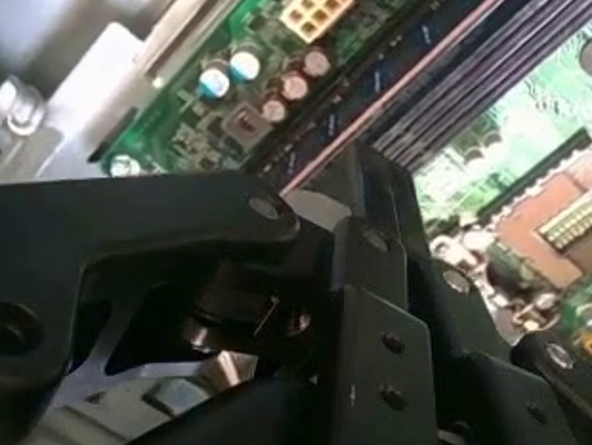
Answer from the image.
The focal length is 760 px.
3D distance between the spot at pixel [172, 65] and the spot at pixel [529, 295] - 13.4 cm
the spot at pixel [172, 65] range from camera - 21.5 cm
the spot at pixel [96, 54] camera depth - 21.2 cm
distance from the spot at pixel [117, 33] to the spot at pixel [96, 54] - 0.9 cm
